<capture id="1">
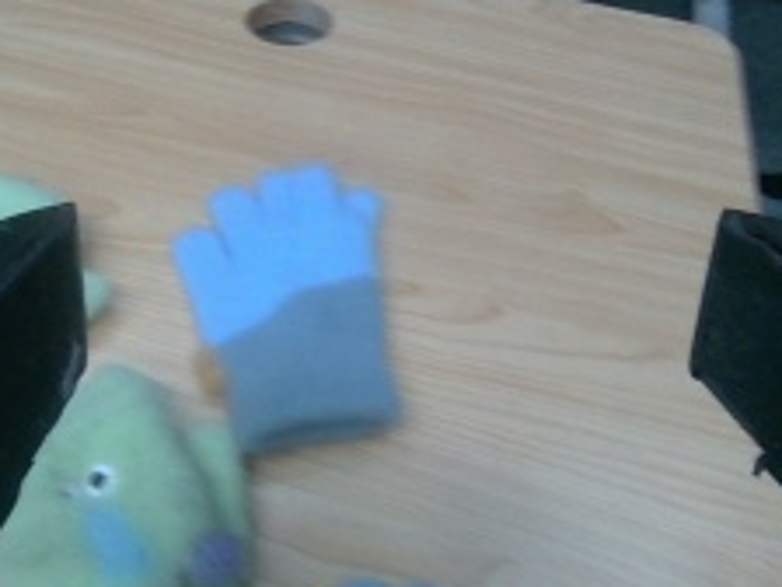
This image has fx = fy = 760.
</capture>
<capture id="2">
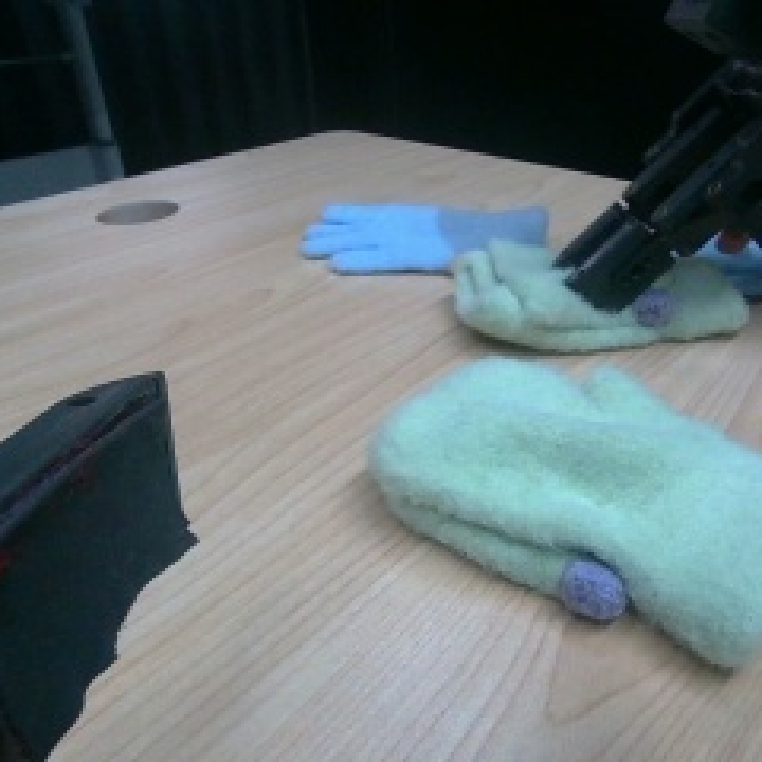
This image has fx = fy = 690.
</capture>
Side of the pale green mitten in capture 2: right.
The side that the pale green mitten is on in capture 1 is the left.
